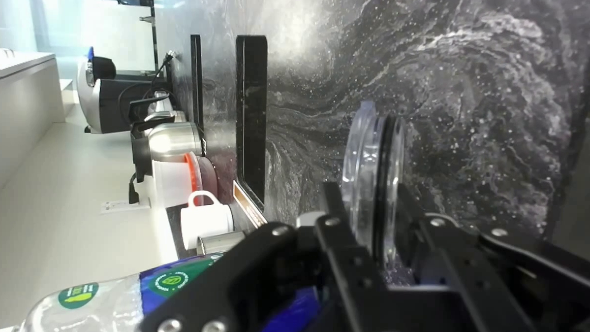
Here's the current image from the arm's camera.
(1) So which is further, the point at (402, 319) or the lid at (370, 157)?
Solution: The lid at (370, 157), by depth.
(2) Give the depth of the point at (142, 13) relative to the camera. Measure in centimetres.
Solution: Its depth is about 446.3 centimetres.
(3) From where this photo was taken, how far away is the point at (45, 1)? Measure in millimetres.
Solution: Estimated at 4028 millimetres.
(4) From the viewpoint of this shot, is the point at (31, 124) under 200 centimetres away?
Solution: Yes
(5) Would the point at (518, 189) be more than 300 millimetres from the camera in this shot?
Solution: No
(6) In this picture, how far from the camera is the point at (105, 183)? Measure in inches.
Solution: The point at (105, 183) sits about 42.1 inches away.
